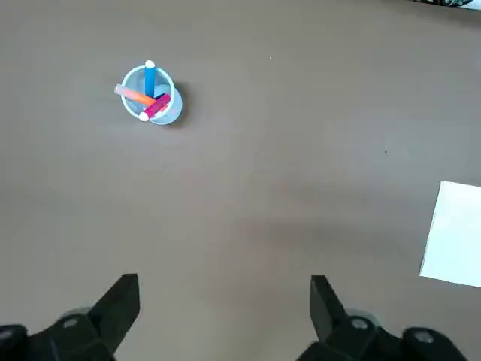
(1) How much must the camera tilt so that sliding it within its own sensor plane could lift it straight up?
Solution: About 84 degrees
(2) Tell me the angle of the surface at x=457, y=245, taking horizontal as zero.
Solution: About 0 degrees
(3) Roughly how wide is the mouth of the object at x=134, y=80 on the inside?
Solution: About 84 millimeters
